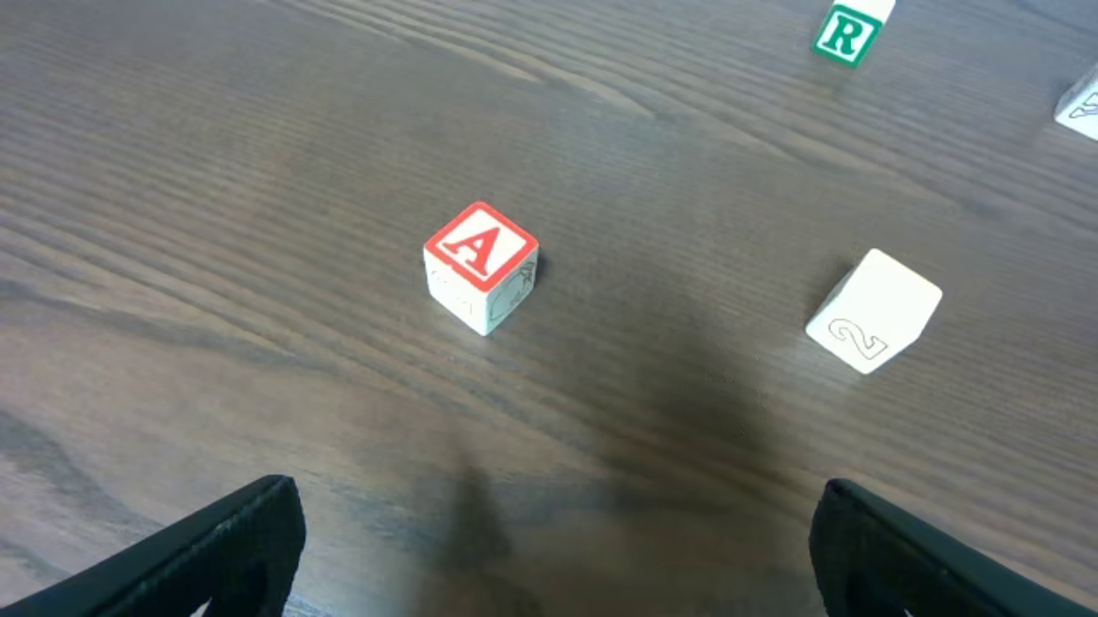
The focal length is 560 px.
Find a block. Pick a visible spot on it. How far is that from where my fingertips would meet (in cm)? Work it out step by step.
Where the fingertips would meet: at (547, 506), depth ≈ 9.5 cm
Block: at (879, 307), depth ≈ 20.1 cm
Forward = object depth − fingertip depth = 20.1 − 9.5 = 10.6 cm
Right of the fingertips ≈ 11.9 cm
Down from the fingertips ≈ -3.4 cm
Straight-line distance = √(forward² + right² + down²) = √(10.6² + 11.9² + (-3.4)²) = 16.3 cm
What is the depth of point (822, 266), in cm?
24.6
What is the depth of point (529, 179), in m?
0.255
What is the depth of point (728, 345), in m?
0.221
